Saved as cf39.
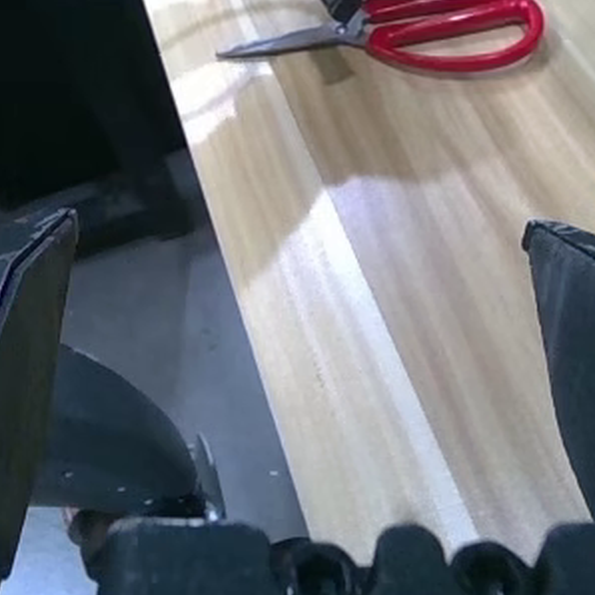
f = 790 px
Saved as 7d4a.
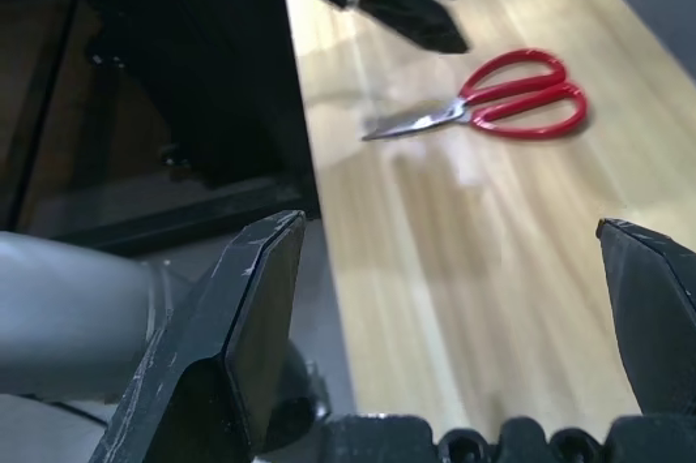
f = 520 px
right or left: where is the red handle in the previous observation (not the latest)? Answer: Right.
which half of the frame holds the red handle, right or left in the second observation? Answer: Right.
